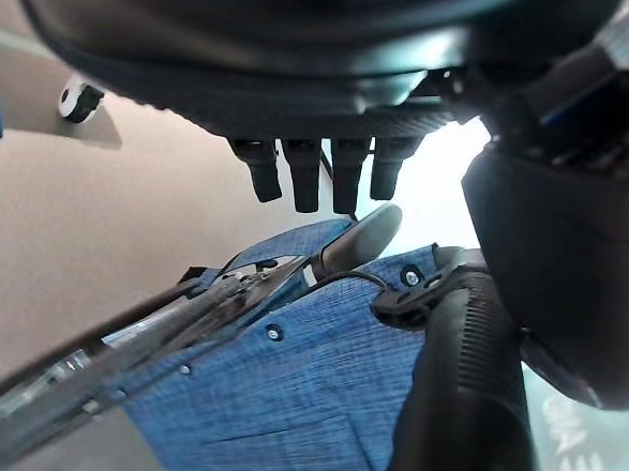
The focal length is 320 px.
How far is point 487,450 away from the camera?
0.196 ft

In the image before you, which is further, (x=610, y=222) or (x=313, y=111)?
(x=313, y=111)

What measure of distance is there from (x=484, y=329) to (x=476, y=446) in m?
0.033

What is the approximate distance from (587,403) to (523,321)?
2.1 centimetres

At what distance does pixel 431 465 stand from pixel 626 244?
0.168ft

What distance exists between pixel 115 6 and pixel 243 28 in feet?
0.061

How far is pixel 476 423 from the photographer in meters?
0.065

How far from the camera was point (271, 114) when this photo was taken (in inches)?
2.89

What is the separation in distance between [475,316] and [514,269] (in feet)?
0.114

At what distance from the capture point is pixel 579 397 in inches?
2.52

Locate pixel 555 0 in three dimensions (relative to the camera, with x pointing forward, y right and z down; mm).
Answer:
(44, 34, -33)

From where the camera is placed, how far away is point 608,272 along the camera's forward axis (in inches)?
1.89

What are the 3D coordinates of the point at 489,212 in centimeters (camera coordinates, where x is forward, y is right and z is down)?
(6.0, 3.3, -0.4)

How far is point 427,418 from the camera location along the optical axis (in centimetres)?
6.9

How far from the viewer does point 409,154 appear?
115mm

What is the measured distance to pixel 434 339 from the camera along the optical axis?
0.092m

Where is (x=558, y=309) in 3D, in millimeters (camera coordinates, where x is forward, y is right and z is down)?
(59, 46, 14)

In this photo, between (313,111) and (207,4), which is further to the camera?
(313,111)

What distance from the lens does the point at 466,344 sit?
8.4 centimetres
